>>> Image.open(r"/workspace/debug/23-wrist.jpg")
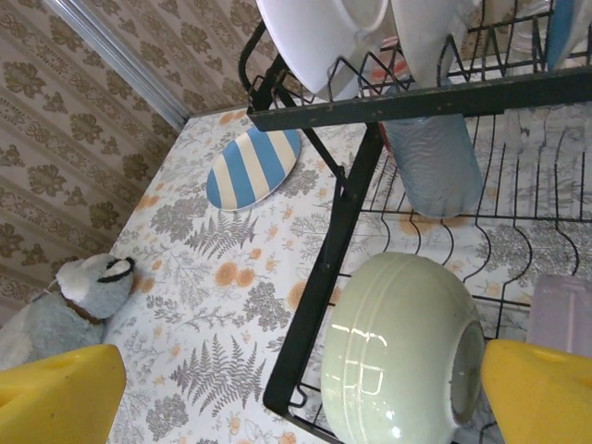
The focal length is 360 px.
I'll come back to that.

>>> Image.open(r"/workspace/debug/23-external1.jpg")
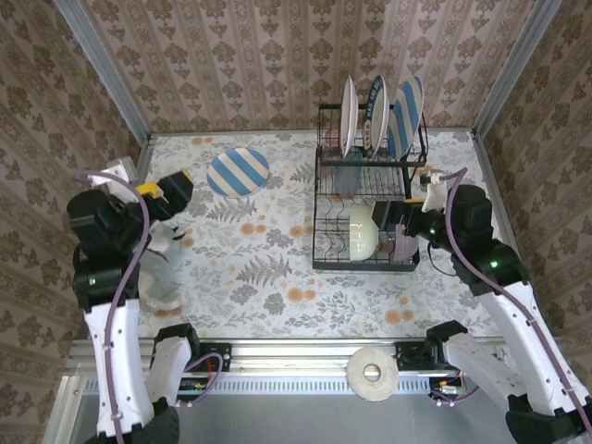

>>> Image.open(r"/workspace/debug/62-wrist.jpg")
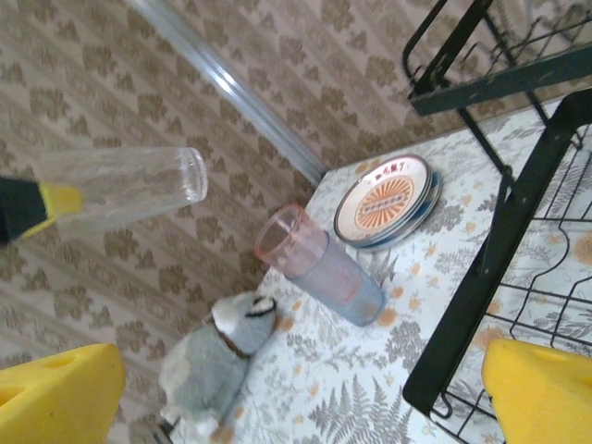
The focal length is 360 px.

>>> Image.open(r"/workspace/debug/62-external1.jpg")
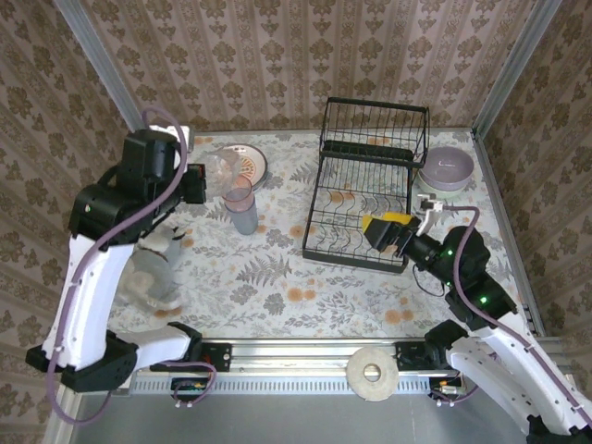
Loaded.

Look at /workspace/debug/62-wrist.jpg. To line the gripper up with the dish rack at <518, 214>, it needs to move 24.4 centimeters right.
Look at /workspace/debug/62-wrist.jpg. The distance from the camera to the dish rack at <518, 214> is 39.6 centimeters.
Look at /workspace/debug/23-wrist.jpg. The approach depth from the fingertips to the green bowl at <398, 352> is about 9.4 centimeters.
